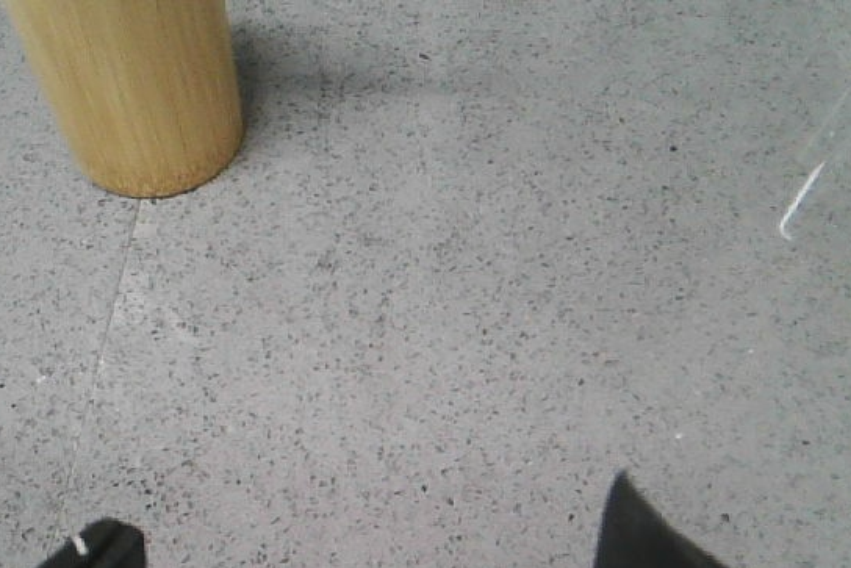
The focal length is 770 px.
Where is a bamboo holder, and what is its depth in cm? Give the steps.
Position in the image: (135, 77)
Opposite edges: (47, 98), (238, 98)
Span in pixels = 238 - 47 = 191 px
True span ≈ 7.6 cm
Depth = focal length × true span / span in pixels = 770 × 7.6 / 191 = 30.6 cm
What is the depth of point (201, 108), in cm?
31.3
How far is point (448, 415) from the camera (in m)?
0.287
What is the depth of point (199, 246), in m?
0.327
